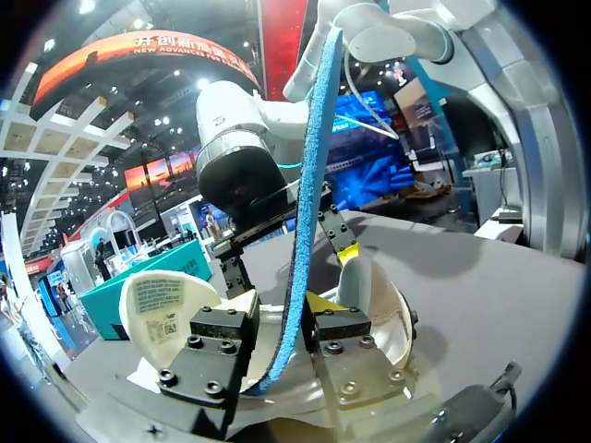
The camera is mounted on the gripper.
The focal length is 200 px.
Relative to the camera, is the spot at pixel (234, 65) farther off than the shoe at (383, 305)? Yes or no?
yes
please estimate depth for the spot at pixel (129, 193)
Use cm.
In this image, the depth of the spot at pixel (129, 193) is roughly 482.8 cm.
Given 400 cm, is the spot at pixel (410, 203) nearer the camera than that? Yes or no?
yes
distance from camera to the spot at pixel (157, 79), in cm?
From the lens, the spot at pixel (157, 79) is about 301.8 cm away.
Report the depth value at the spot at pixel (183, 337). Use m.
Seen from the camera, the spot at pixel (183, 337) lies at a depth of 0.111 m.
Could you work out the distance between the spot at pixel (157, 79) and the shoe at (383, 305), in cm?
Straight-line distance, the spot at pixel (157, 79) to the shoe at (383, 305): 554.7 cm.
